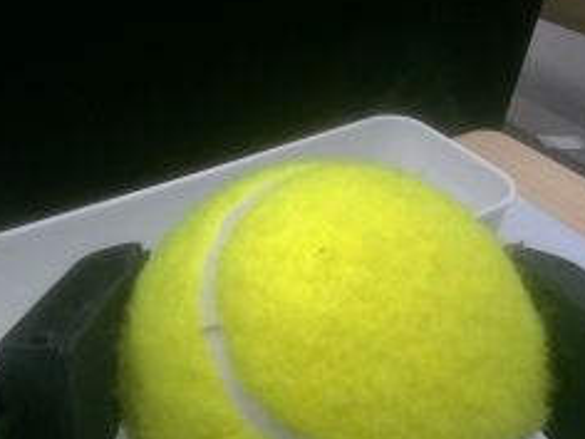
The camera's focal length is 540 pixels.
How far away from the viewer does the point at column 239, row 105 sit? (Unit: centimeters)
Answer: 127.1 centimeters
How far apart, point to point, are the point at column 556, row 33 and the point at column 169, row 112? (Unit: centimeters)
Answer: 224.4 centimeters
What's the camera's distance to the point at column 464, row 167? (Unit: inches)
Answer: 11.2 inches
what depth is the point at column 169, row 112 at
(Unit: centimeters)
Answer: 117.9 centimeters
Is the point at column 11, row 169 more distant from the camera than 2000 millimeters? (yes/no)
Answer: no
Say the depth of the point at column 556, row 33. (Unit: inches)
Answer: 105.2 inches
